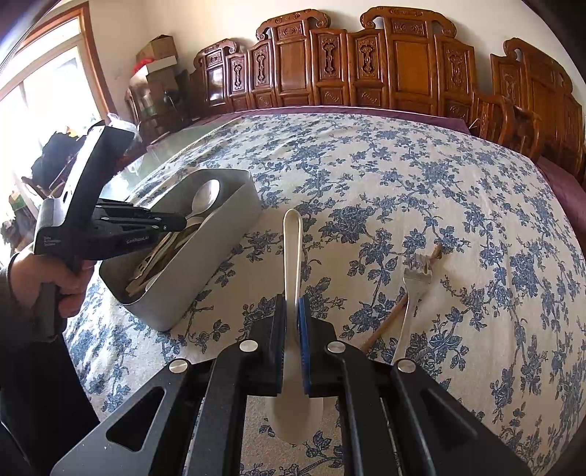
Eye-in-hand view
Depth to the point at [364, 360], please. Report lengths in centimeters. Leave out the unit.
7.0
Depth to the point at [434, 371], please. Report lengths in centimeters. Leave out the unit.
12.5
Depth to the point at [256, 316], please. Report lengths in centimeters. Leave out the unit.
18.9
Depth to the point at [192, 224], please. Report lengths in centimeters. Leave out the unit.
26.7
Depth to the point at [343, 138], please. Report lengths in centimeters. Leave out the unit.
42.0
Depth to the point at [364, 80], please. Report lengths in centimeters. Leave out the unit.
91.6
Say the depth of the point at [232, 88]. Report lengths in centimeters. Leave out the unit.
133.9
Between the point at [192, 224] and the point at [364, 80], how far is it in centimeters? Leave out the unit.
119.5
